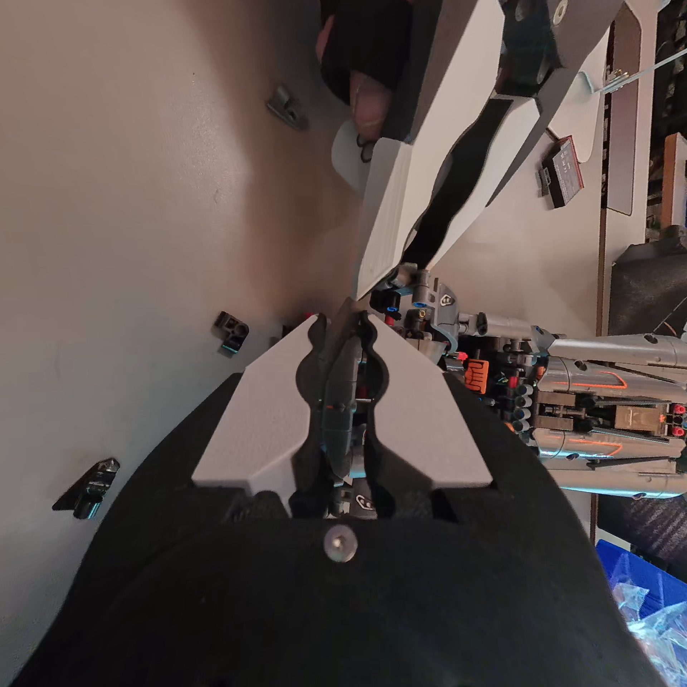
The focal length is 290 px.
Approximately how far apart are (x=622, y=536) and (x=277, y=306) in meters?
0.56

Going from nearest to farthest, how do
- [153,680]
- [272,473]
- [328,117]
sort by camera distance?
[153,680] → [272,473] → [328,117]

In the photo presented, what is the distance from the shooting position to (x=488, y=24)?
8.4 centimetres

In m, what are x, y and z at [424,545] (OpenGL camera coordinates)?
(0.014, -0.034, -0.049)

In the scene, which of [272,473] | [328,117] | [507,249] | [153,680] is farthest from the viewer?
[507,249]

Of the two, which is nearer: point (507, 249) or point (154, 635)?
point (154, 635)

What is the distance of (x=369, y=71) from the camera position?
3.77 inches

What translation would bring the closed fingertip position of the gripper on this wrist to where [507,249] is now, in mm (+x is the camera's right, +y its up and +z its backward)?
(153, 72, -117)

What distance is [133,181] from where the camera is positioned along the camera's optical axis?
12.3cm

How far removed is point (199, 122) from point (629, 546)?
714 millimetres

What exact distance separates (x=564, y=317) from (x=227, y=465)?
39.5 cm

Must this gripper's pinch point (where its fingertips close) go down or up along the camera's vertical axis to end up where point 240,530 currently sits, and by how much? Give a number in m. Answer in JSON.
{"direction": "down", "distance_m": 0.048}

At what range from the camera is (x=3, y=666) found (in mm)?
111

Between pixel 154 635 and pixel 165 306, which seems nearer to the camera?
pixel 154 635

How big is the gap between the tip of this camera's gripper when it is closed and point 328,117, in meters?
0.12

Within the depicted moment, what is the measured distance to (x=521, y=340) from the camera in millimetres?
207

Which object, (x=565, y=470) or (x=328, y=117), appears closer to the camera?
(x=328, y=117)

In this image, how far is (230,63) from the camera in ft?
0.46

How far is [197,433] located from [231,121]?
14.9 cm

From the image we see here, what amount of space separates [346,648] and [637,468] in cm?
26.2

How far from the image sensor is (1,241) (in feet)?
0.34

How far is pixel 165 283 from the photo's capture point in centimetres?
13.1

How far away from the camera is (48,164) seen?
11.0cm

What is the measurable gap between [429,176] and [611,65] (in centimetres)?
48.9

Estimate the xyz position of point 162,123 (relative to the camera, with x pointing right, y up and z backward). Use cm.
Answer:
(-8.0, 9.7, -12.7)

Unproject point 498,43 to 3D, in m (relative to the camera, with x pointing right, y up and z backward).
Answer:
(0.048, 0.094, -0.090)

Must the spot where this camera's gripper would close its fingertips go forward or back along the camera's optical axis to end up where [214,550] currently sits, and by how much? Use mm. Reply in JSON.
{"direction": "back", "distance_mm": 104}
